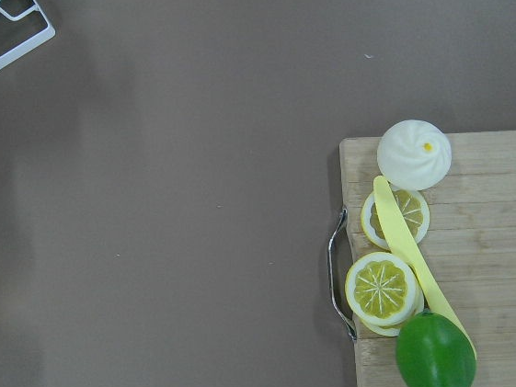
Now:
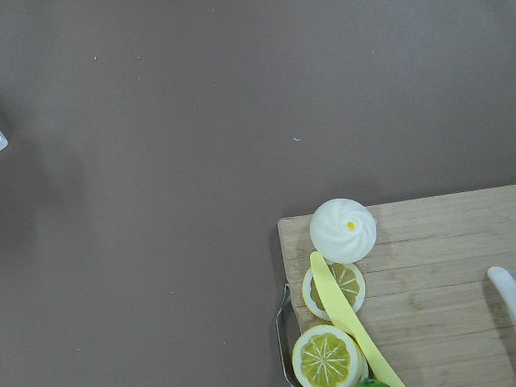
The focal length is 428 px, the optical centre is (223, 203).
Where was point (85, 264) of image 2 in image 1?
[130, 168]
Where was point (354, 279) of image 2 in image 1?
[418, 209]
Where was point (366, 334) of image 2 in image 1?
[426, 266]
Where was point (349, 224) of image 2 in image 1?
[426, 145]
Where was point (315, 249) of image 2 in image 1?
[380, 173]
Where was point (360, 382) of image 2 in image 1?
[415, 315]
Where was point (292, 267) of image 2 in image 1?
[352, 190]
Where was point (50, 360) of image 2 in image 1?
[88, 263]
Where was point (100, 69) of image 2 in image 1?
out of view
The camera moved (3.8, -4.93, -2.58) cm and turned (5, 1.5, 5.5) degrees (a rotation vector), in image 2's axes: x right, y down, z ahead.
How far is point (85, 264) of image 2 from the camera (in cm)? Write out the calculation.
In image 1: (130, 168)
Lens distortion: small
With the camera's turn undone = (130, 168) rotated by (-5, -1.5, -5.5) degrees = (117, 215)
Disparity in y = 215 - 264 = -49 px
Pixels from centre = 215 - 203 = 12 px
Depth = (focal length * move down - pixels from centre * move ahead) / disparity = (428 * (-4.93) - 12 * (-2.58)) / (-49) = (-2110.04 - (-30.96)) / (-49) = -2079.08 / (-49) = 42.4 cm
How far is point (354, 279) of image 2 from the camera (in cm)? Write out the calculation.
In image 1: (418, 209)
Lens distortion: small
With the camera's turn undone = (418, 209) rotated by (-5, -1.5, -5.5) degrees = (407, 228)
Disparity in x = 407 - 354 = 53 px
Pixels from centre = 407 - 223 = 184 px
Depth = (focal length * move right - pixels from centre * move ahead) / disparity = (428 * 3.8 - 184 * (-2.58)) / 53 = (1626.4 - (-474.72)) / 53 = 2101.12 / 53 = 39.6 cm
